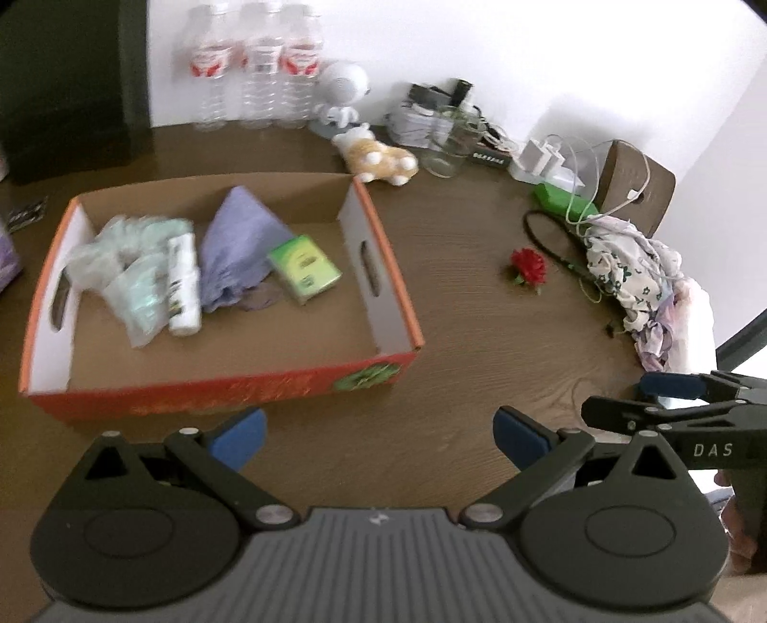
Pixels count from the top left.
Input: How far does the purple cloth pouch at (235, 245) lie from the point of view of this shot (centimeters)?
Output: 32.2 centimeters.
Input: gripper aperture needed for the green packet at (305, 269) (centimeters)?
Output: 5.4 centimeters.
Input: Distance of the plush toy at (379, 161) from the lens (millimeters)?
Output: 469 millimeters.
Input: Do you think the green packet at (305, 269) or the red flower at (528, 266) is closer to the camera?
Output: The green packet.
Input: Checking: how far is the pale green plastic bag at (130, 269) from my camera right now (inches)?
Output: 10.9 inches.
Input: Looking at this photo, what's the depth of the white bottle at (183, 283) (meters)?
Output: 0.291 meters.
